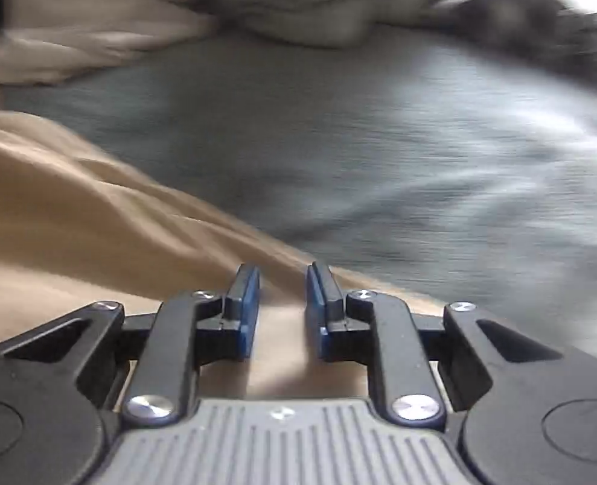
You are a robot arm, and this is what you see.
<question>What is the direct line distance between the surface at (x=536, y=231) and the surface at (x=514, y=113)?</question>
<answer>It comes to 11.1 centimeters.</answer>
<question>What's the range from the camera to the surface at (x=593, y=81)?</question>
<answer>Approximately 30.9 centimeters.</answer>
<question>How far is the surface at (x=536, y=231) from where the picture was taken?</question>
<answer>Close to 17.3 centimeters.</answer>
